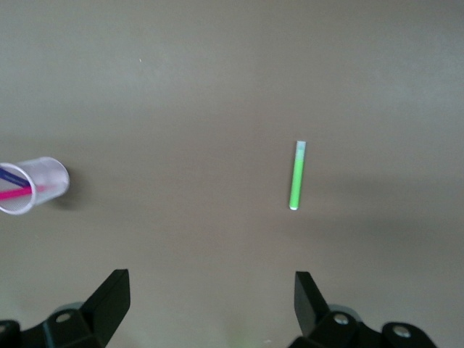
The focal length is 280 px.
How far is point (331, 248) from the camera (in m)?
0.56
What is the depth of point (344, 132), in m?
0.51
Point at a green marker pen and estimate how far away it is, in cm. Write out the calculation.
Location: (295, 191)
Edges: (293, 210), (301, 140)
Apparent size = sqrt((301 - 293)**2 + (210 - 140)**2) = 70 px
Physical size ~ 13.2 cm
Distance from the camera = focal length * physical size / apparent size = 280 * 13.2 / 70 = 52.8 cm
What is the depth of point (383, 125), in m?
0.50
